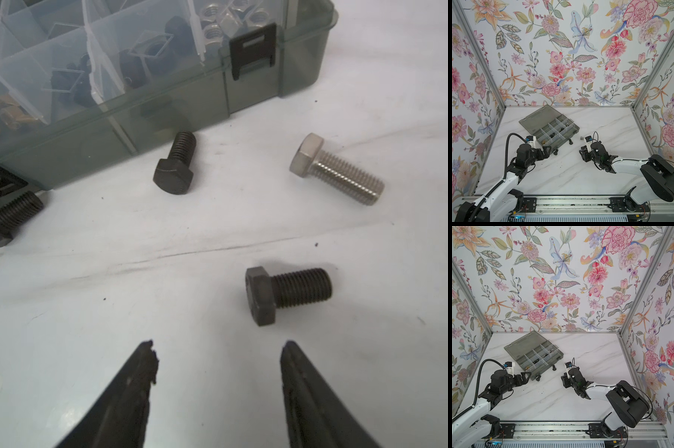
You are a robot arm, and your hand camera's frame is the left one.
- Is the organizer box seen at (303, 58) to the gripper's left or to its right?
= right
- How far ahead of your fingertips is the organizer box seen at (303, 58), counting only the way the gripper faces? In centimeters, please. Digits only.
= 12.2
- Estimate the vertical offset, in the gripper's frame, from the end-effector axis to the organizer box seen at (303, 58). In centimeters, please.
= 9.7 up
